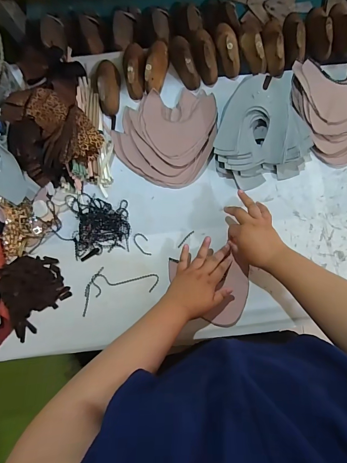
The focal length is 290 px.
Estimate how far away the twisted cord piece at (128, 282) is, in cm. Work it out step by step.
Opposite edges: (90, 283), (159, 277)
Actual size ≈ 14.6 cm
Apparent size = √((159 − 90)² + (283 − 277)²) = 69 px
Depth = focal length × actual size / apparent size = 290 × 14.6 / 69 = 61.4 cm
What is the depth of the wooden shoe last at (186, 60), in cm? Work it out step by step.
Opposite edges: (175, 36), (192, 90)
Actual size ≈ 13.3 cm
Apparent size = √((192 − 175)² + (90 − 36)²) = 57 px
Depth = focal length × actual size / apparent size = 290 × 13.3 / 57 = 67.7 cm
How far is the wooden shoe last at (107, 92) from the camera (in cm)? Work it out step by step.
Opposite edges: (105, 59), (113, 117)
Actual size ≈ 13.4 cm
Apparent size = √((113 − 105)² + (117 − 59)²) = 59 px
Depth = focal length × actual size / apparent size = 290 × 13.4 / 59 = 65.9 cm
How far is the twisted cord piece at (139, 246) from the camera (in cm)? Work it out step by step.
Opposite edges: (139, 232), (145, 255)
Actual size ≈ 5.1 cm
Apparent size = √((145 − 139)² + (255 − 232)²) = 24 px
Depth = focal length × actual size / apparent size = 290 × 5.1 / 24 = 61.6 cm
